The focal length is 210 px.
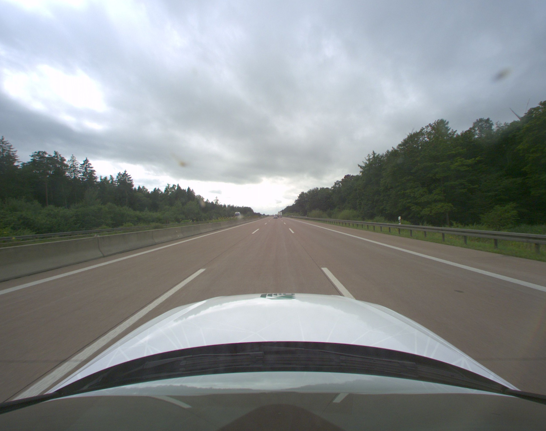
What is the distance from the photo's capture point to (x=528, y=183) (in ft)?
132

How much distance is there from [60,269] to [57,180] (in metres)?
101

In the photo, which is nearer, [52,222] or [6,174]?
[52,222]

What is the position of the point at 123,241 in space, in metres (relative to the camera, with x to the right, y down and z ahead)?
(-6.71, 1.16, 9.52)

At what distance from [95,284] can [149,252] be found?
14.1 ft

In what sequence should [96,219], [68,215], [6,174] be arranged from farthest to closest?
[6,174] > [96,219] > [68,215]

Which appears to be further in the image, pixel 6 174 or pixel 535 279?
pixel 6 174

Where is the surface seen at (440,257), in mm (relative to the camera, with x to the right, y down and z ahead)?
(5676, 1389, 7099)

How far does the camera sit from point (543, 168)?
3333 cm

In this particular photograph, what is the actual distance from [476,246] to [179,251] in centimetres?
1295

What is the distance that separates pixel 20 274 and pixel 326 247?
9.97m

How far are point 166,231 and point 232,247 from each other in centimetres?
582

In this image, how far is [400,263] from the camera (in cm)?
634

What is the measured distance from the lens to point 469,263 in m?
6.18

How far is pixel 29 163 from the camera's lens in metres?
76.1

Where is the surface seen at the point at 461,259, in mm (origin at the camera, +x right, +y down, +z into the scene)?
(6066, 1391, 6747)

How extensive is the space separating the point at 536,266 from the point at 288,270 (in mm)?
6820

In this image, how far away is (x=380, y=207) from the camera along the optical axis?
5464 centimetres

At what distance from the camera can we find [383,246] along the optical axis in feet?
31.5

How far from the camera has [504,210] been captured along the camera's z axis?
35.7m

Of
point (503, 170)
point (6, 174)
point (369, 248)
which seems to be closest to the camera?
point (369, 248)

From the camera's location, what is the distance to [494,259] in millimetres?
6640

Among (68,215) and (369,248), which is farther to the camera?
(68,215)
